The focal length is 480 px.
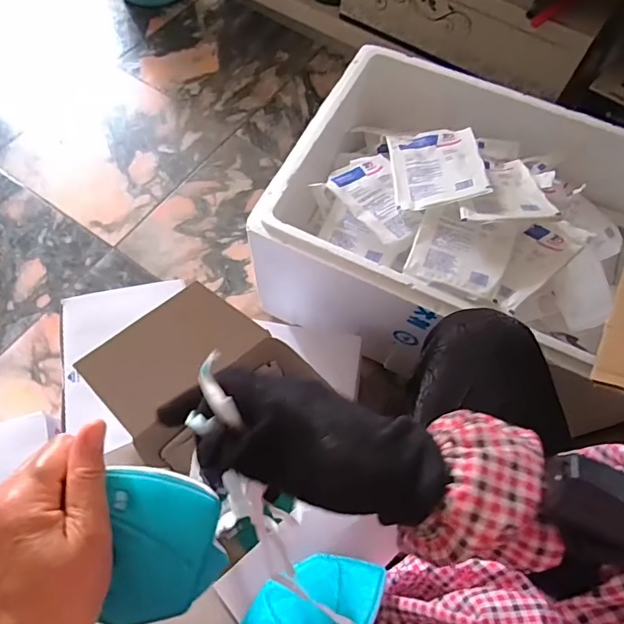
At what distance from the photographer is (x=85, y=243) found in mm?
995

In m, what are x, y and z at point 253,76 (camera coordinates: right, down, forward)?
(-0.144, -0.580, 1.185)

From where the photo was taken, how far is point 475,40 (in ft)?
3.18

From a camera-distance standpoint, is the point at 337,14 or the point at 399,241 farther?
the point at 337,14

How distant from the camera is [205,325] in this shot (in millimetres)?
520

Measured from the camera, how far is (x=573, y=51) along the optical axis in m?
0.90

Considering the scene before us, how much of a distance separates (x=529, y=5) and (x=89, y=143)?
953 mm

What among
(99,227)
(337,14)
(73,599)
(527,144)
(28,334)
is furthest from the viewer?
(337,14)

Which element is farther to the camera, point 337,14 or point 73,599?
point 337,14

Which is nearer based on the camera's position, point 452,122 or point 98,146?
point 452,122

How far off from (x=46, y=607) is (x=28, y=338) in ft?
2.57

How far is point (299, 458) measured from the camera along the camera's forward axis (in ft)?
0.87

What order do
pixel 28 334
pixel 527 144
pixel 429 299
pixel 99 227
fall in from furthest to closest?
pixel 99 227 → pixel 28 334 → pixel 527 144 → pixel 429 299

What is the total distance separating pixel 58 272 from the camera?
3.168 feet

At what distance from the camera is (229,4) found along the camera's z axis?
131.1 centimetres

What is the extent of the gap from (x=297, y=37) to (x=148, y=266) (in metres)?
0.76

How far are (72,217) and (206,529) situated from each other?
91.4 centimetres

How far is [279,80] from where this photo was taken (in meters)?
1.18

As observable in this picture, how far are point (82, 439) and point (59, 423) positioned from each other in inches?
19.11

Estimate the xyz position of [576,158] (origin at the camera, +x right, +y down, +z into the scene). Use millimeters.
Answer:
(421, -244, 769)

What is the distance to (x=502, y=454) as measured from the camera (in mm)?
272

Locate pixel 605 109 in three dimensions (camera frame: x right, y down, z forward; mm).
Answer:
(556, -384, 919)

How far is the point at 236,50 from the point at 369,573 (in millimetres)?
1235
